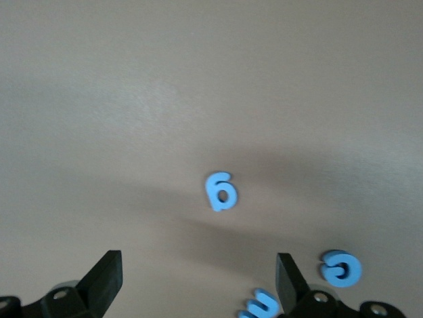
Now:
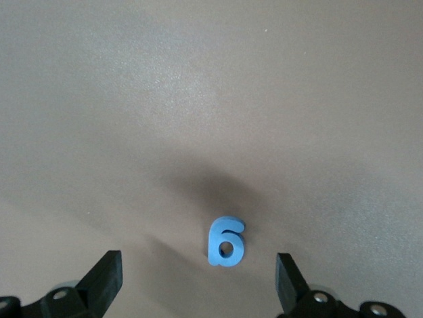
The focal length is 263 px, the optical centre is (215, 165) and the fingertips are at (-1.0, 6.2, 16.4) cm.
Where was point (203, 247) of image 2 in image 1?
[203, 199]
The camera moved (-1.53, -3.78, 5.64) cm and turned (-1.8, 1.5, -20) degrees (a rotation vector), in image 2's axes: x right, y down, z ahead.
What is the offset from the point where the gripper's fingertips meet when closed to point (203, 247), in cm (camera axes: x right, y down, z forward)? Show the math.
Same point in image 1: (203, 199)
Lens distortion: small
Without the rotation = (203, 199) rotated by (1.8, -1.5, 20) degrees = (187, 184)
Parallax in y = 184 − 247 = -63 px
Pixels from centre = 184 − 165 = 19 px
Depth = (focal length × move down − pixels from centre × move ahead) ÷ parallax = (263 × (-3.78) − 19 × 5.64) ÷ (-63) = (-994.14 − 107.16) ÷ (-63) = -1101.3 ÷ (-63) = 17.5 cm
Right of the camera = (x − centre x) × depth ÷ focal length = (203 − 215) × 17.5 ÷ 263 = -0.8 cm
Down from the camera = (y − centre y) × depth ÷ focal length = (247 − 165) × 17.5 ÷ 263 = 5.5 cm
Offset = (right, down, depth) − fingertips = (-0.8, 5.5, 17.5) − (-1.0, 6.2, 16.4) = (0.2, -0.7, 1.1) cm
Between the fingers? maybe
